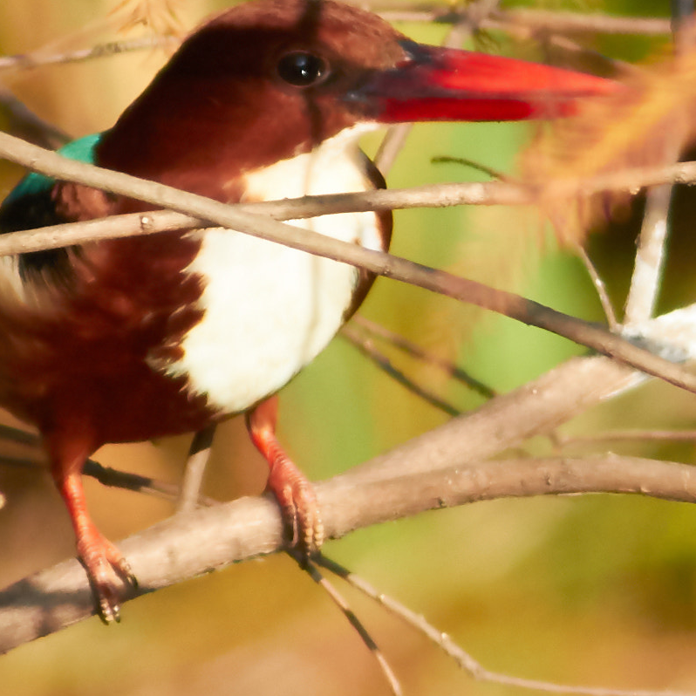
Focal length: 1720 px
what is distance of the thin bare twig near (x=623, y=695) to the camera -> 38.6 centimeters
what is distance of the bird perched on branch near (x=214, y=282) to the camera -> 39.7 centimeters
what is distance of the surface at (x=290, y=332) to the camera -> 41.1 centimeters
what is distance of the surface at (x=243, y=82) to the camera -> 39.7 centimeters
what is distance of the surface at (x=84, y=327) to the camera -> 39.8 centimeters
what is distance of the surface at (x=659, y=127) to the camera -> 23.9 centimeters
